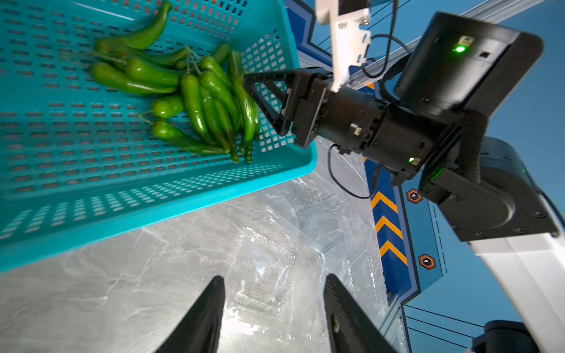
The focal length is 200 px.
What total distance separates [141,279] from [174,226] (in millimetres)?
60

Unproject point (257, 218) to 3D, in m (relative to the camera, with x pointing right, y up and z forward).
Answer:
(-0.033, -0.071, 0.336)

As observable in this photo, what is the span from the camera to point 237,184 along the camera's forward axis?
196 millimetres

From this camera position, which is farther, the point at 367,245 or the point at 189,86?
the point at 367,245

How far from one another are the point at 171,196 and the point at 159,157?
99mm

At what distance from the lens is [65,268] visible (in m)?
0.18

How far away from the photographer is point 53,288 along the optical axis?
17.6cm

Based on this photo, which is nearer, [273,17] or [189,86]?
[189,86]

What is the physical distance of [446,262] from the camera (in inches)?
23.31

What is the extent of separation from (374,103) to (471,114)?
73 millimetres

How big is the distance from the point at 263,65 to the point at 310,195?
26.1cm

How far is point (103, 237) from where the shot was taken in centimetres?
12.6

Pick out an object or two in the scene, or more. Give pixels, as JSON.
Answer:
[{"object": "empty clear container", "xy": [268, 262]}]

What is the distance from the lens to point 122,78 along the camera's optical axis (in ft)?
0.69

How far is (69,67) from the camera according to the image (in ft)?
0.65

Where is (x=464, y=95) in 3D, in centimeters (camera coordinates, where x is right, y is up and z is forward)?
(13.8, 5.4, 14.5)

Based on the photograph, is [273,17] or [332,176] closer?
[273,17]

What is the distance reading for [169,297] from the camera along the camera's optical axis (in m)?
0.23
